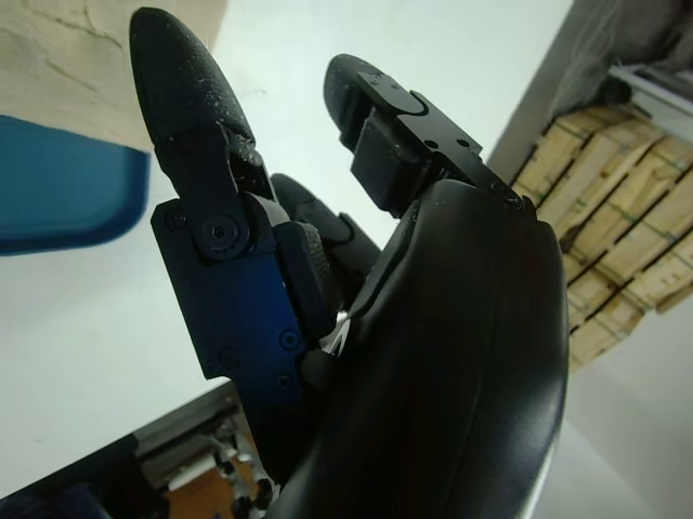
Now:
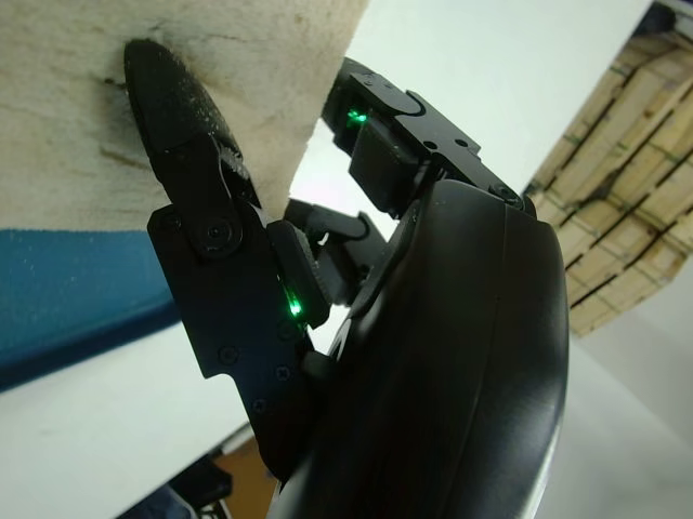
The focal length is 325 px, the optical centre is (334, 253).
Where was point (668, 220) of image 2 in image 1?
[626, 276]
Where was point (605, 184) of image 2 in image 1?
[568, 238]
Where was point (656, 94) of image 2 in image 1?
[611, 157]
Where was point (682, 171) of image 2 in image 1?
[638, 230]
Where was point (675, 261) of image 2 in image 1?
[633, 315]
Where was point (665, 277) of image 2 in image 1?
[624, 330]
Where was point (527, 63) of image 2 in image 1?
[429, 83]
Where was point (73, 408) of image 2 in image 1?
out of view
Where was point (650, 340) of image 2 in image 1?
[613, 393]
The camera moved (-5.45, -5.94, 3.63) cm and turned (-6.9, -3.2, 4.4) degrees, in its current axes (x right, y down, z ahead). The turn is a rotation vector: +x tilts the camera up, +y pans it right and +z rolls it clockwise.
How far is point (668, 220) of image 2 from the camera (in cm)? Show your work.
Match in image 1: (626, 276)
Lens distortion: too large to triangulate
Estimated depth ≈ 234.8 cm
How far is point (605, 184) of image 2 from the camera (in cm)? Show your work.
Match in image 1: (568, 238)
Lens distortion: small
Without the rotation = (568, 238) rotated by (6.9, 3.2, -4.4) degrees = (598, 177)
Parallax in x = 598 - 605 = -7 px, too small to triangulate
Estimated depth ≈ 245.8 cm
